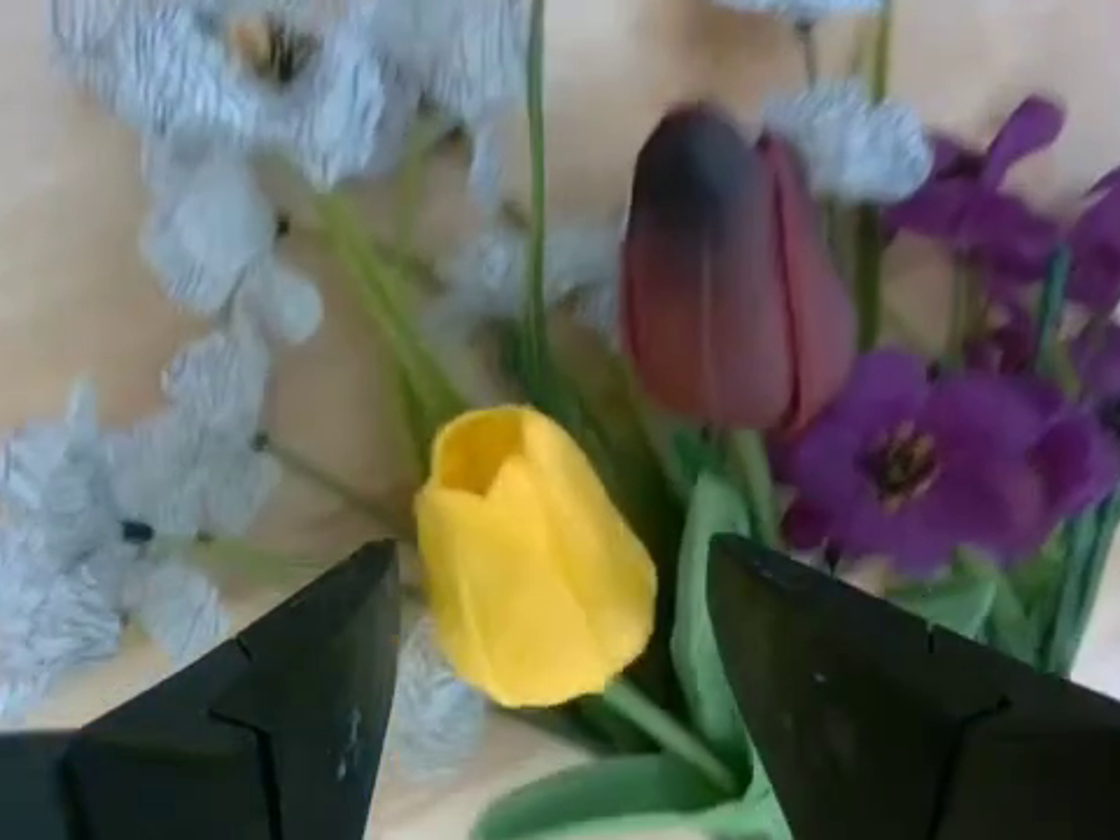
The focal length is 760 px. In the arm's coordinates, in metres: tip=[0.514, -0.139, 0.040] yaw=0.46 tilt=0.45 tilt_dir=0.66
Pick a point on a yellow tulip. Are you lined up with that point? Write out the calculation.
Yellow tulip: pixel (521, 549)
Spot straight below the gripper: (549, 558)
Offset right in the image ≈ -0.009 m
Offset up in the image ≈ 0.005 m
Image right, in the arm's axes = (cos(yaw), sin(yaw)) = (cos(0.46), sin(0.46)) = (0.896, 0.444)
Image up, in the arm's axes = (-sin(yaw), cos(yaw)) = (-0.444, 0.896)
Move = offset right * image right + offset up * image up = -0.009 * (0.896, 0.444) + 0.005 * (-0.444, 0.896) = (-0.010, 0.000) m
Target = tip + move = (0.514, -0.139) + (-0.010, 0.000) = (0.504, -0.139) m
Distance to move = sqrt((-0.010)^2 + 0.000^2) = 0.010 m
Lined up (within 0.02 m)? 0.010 < 0.02, so yes
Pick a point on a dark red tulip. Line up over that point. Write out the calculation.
Dark red tulip: pixel (719, 267)
Spot straight below the gripper: (549, 558)
Offset right in the image ≈ 0.021 m
Offset up in the image ≈ 0.041 m
Image right, in the arm's axes = (cos(yaw), sin(yaw)) = (cos(0.46), sin(0.46)) = (0.896, 0.444)
Image up, in the arm's axes = (-sin(yaw), cos(yaw)) = (-0.444, 0.896)
Move = offset right * image right + offset up * image up = 0.021 * (0.896, 0.444) + 0.041 * (-0.444, 0.896) = (0.001, 0.046) m
Target = tip + move = (0.514, -0.139) + (0.001, 0.046) = (0.515, -0.093) m
Distance to move = sqrt(0.001^2 + 0.046^2) = 0.046 m
Lined up already (within 0.02 m)? 0.046 >= 0.02, so no
